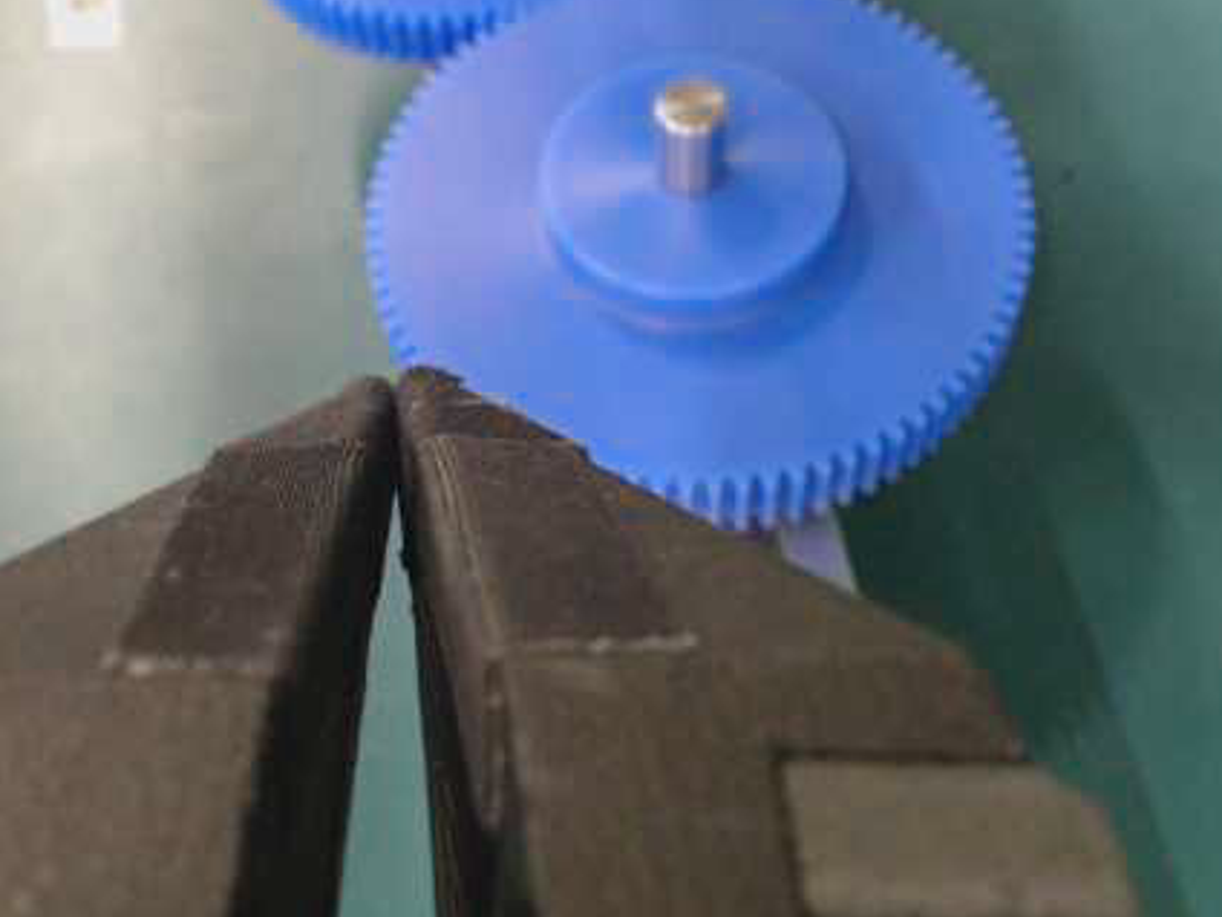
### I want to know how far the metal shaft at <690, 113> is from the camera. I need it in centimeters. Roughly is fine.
around 32 centimetres

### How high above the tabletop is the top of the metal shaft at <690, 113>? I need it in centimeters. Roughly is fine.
around 8 centimetres

